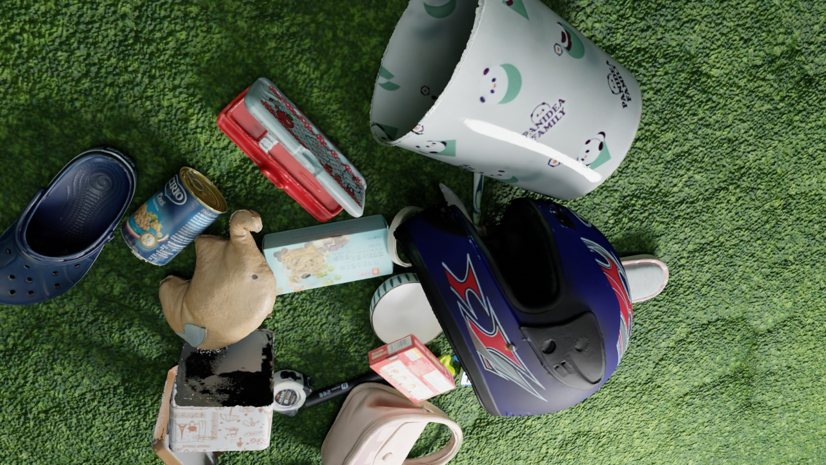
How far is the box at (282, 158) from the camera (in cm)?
73.8
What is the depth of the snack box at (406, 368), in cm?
90.0
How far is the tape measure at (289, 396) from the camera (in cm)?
92.9
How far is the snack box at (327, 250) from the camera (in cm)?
83.0
